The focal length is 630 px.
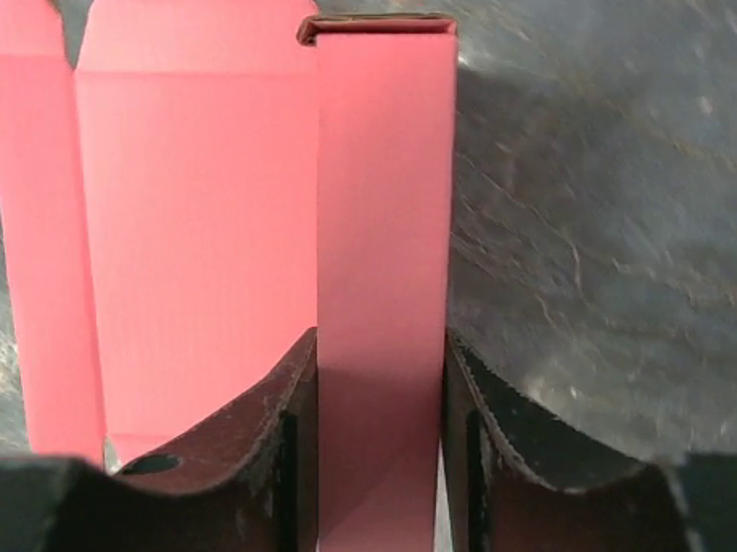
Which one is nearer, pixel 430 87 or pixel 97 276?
pixel 430 87

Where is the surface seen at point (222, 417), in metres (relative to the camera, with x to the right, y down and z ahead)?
(-0.022, 0.021, 0.095)

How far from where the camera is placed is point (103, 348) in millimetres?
195

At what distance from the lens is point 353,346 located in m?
0.122

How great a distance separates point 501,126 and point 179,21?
9.5 centimetres

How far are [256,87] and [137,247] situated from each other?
58 mm

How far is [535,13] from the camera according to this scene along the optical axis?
0.171 m

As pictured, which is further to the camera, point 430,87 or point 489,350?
point 489,350

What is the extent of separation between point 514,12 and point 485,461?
5.40 inches

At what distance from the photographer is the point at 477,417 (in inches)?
3.65

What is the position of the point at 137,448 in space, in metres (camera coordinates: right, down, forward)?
(-0.073, 0.055, 0.202)

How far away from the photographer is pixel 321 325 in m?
0.121

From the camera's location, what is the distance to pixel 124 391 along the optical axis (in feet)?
0.650

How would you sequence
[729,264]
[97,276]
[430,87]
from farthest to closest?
[97,276] → [729,264] → [430,87]

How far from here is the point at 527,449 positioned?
0.259 feet

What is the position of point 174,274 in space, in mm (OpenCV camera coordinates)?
(-57, -1, 188)

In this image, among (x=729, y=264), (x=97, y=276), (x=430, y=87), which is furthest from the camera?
(x=97, y=276)

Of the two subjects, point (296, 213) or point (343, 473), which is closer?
point (343, 473)

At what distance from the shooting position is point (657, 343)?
0.175 meters

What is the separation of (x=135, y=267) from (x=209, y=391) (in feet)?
0.144

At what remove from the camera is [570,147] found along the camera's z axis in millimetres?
174

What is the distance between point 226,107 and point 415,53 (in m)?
0.083

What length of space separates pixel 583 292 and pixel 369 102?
100 millimetres
